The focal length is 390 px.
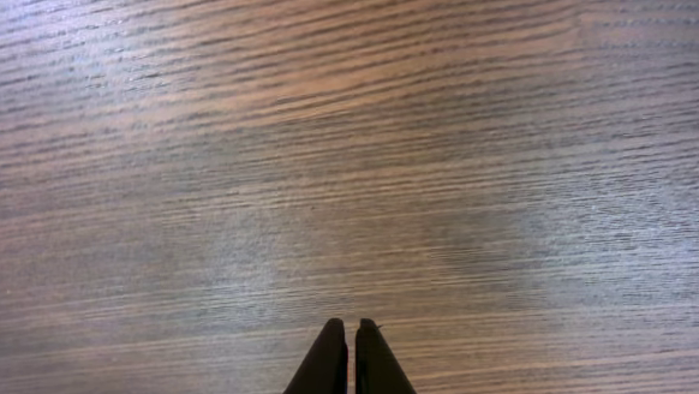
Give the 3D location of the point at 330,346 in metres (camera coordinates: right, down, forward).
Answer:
(-0.004, 0.029, 0.076)

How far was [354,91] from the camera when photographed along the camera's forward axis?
0.114 metres

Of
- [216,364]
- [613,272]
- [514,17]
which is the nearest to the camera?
[514,17]

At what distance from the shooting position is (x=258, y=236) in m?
0.137

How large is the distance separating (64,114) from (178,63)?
0.139ft

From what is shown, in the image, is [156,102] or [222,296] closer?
[156,102]

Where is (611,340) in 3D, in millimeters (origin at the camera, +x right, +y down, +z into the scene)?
(104, 57, 153)

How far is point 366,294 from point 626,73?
4.27 inches

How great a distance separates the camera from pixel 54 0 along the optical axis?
0.347 ft

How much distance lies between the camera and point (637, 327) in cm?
14.9

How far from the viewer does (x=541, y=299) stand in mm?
145

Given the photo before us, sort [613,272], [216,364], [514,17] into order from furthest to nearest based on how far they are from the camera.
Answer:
1. [216,364]
2. [613,272]
3. [514,17]

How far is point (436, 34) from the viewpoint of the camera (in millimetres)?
106

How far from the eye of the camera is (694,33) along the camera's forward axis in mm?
103

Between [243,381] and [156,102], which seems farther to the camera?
[243,381]

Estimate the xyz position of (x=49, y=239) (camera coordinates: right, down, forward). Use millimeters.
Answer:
(-110, 16, 142)

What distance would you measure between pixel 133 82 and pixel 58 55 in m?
0.022

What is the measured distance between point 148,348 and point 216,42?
0.430 feet

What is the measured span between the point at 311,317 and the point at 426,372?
0.185ft

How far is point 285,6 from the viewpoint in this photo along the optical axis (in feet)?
0.342

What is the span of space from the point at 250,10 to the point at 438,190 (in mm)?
77

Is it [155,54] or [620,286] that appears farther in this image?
[620,286]

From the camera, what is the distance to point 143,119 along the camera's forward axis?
0.394ft
